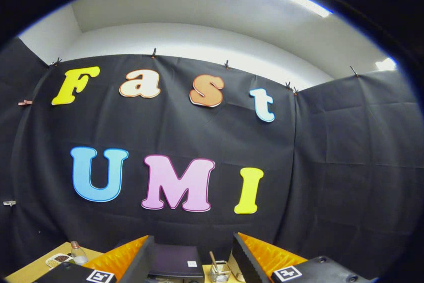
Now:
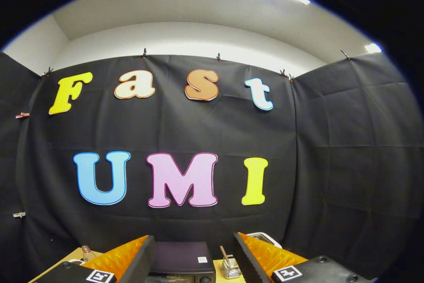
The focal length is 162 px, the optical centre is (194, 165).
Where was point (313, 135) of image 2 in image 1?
[312, 147]
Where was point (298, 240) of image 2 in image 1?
hidden
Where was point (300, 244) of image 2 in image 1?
hidden
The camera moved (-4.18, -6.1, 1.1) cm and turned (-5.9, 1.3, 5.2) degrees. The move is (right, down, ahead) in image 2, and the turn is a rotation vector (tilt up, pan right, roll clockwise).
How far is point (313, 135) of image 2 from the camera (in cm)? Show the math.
In image 1: (312, 147)
Lens distortion: too large to triangulate
Estimated depth ~ 82.6 cm
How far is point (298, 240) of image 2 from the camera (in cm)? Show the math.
In image 1: hidden, so can't triangulate
Estimated depth ~ 83.5 cm
